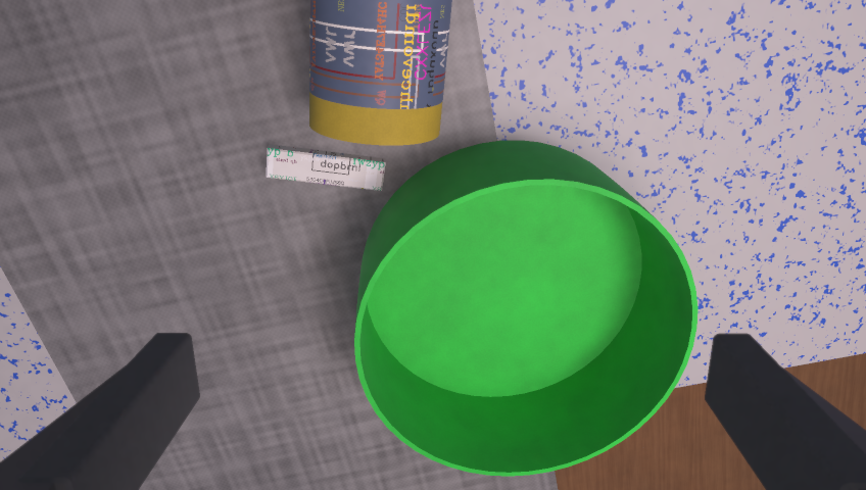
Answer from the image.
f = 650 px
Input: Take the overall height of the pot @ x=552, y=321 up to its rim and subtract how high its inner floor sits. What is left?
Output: 61 millimeters
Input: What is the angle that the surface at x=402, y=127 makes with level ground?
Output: 23 deg
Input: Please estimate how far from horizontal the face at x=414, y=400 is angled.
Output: 89 deg
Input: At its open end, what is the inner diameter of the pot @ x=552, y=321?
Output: 155 millimeters
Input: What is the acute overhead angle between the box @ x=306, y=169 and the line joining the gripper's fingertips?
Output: 9 deg
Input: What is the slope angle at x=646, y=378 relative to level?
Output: 90 deg
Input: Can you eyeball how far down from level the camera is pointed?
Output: 65 deg
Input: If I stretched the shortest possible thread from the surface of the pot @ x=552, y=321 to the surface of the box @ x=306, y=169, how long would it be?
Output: 7 millimeters
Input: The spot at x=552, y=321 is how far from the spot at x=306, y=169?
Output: 161 millimeters
